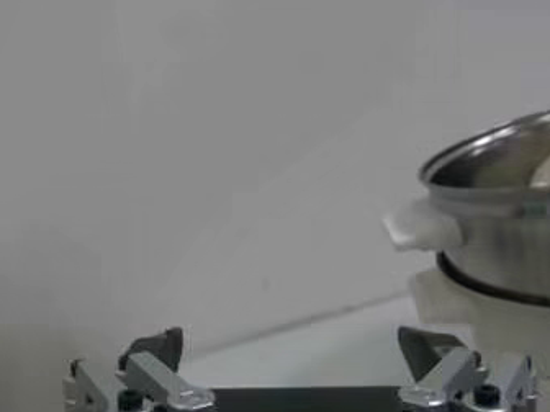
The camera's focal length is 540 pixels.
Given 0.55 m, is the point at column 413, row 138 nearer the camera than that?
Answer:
no
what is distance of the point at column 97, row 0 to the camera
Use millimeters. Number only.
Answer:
692
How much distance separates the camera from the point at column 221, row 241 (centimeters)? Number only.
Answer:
74.9
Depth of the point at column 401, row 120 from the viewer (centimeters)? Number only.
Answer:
71.4
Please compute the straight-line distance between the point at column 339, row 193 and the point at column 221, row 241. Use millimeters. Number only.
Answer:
175
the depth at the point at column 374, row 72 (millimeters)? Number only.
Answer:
702
